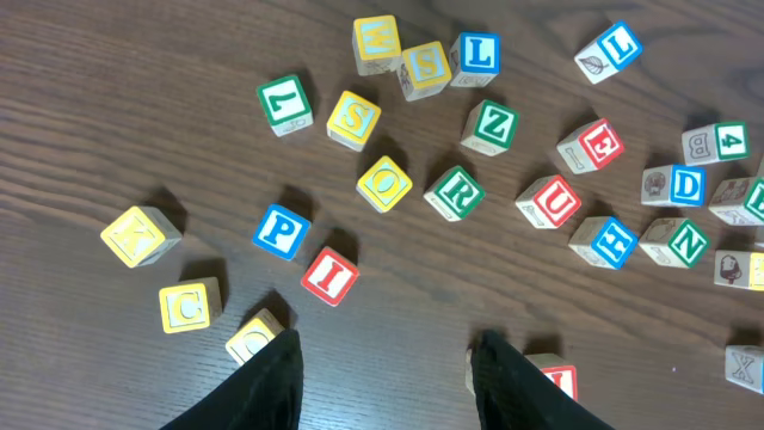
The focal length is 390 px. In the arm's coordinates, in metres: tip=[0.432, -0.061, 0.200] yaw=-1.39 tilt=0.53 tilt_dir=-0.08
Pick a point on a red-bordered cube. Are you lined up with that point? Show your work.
Red-bordered cube: at (330, 276)
Going straight down, the gripper lands at: (345, 278)
Offset right in the picture: about -0.011 m
Offset up in the picture: about 0.001 m
Picture right, in the arm's axes = (cos(yaw), sin(yaw)) = (cos(-1.39), sin(-1.39)) = (0.180, -0.984)
Picture up, in the arm's axes = (-sin(yaw), cos(yaw)) = (0.984, 0.180)
Move = offset right * picture right + offset up * picture up = -0.011 * (0.180, -0.984) + 0.001 * (0.984, 0.180) = (-0.001, 0.011) m
New position = tip + move = (0.432, -0.061) + (-0.001, 0.011) = (0.431, -0.050) m
Distance to move = sqrt((-0.001)^2 + 0.011^2) = 0.011 m
Lined up (within 0.02 m)? 0.011 < 0.02, so yes
